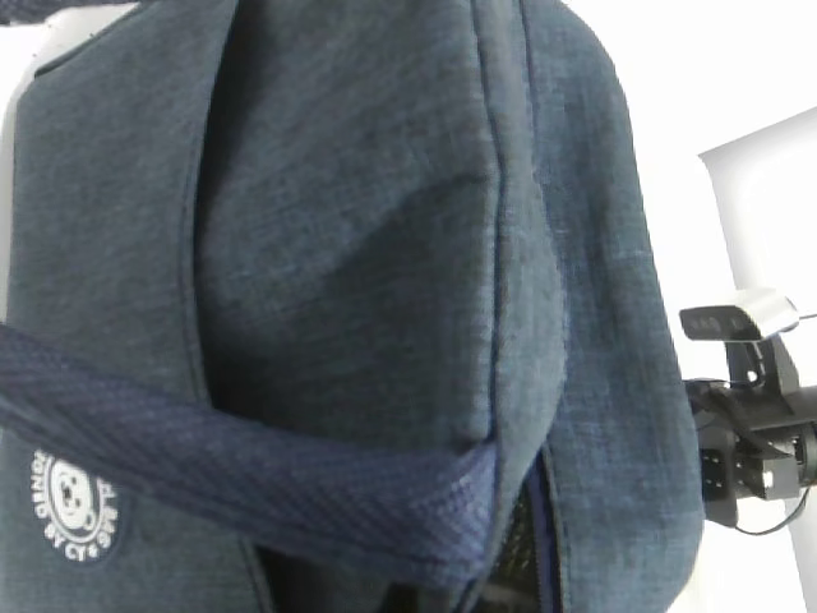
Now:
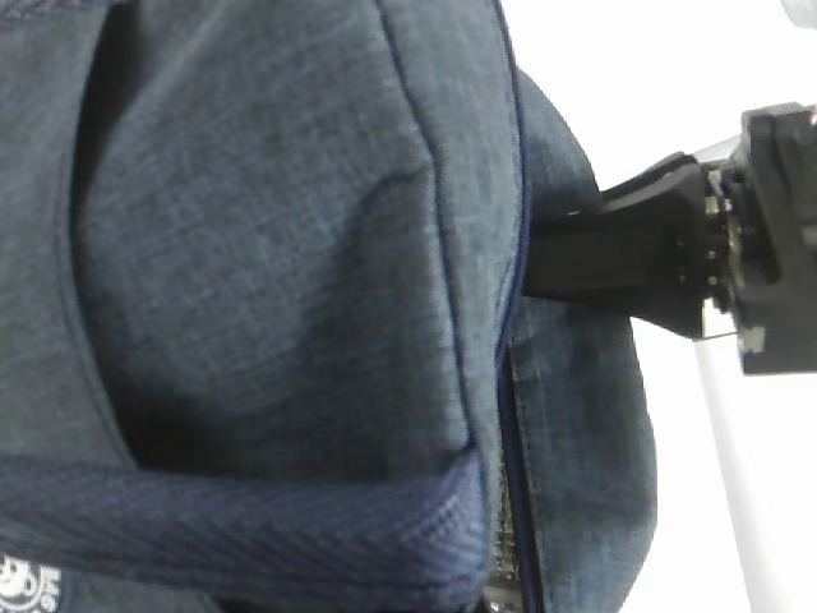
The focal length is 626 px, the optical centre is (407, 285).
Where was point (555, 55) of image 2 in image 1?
[614, 41]
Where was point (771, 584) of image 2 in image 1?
out of view
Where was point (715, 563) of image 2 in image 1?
[770, 560]
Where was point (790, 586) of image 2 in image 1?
out of view
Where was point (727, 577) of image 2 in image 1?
[781, 574]
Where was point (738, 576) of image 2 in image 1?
[792, 573]
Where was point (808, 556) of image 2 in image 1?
out of view
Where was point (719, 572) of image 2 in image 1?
[773, 569]
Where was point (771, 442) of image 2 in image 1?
out of view
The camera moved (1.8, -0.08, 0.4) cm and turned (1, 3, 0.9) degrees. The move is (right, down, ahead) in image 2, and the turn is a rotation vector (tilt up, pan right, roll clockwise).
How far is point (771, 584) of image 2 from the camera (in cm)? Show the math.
In image 1: out of view, so can't triangulate
Depth by eye ≈ 55.2 cm
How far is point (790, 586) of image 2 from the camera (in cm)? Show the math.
In image 1: out of view, so can't triangulate
Depth by eye ≈ 54.2 cm
